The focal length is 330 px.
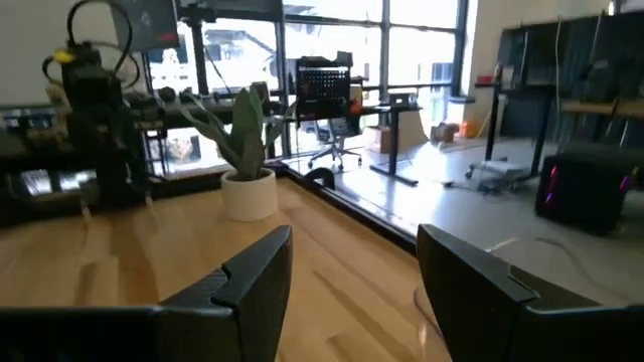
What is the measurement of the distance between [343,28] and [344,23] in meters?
0.06

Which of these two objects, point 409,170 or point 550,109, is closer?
point 550,109

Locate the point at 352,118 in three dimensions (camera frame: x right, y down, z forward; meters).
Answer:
(0.206, -0.537, 2.776)

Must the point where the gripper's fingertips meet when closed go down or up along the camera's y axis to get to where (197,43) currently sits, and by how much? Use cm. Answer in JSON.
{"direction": "up", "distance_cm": 60.8}

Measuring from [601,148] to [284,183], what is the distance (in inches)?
109.80

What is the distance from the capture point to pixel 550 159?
96.51 inches

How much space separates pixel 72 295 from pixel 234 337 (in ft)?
1.52

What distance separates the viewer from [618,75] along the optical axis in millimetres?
2178

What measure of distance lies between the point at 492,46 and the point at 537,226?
2735 mm

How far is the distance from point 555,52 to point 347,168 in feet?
7.09

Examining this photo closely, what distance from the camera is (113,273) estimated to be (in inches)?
17.32

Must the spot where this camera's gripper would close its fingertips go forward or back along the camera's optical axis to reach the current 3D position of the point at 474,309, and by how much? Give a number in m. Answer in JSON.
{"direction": "back", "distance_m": 0.036}

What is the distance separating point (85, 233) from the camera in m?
0.55

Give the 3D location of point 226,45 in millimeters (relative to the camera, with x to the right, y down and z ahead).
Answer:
(-1028, -1374, 3287)

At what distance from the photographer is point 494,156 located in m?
3.82

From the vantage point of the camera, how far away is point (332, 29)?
3.75 m

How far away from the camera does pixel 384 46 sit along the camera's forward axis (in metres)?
4.10

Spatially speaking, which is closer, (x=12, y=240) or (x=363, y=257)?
(x=363, y=257)

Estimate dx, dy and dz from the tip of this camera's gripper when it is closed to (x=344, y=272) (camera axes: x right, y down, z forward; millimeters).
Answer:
(11, 102, 325)

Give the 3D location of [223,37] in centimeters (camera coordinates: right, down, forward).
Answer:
(-105.0, -144.3, 325.7)

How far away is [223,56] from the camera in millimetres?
3298

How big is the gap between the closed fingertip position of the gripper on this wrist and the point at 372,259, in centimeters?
36.9

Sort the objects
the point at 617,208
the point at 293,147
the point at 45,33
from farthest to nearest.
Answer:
the point at 293,147 > the point at 45,33 > the point at 617,208

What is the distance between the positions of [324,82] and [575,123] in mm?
2090

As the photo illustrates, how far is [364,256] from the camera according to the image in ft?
1.54

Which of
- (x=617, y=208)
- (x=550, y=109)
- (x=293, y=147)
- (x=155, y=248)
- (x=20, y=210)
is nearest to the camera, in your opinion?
(x=155, y=248)
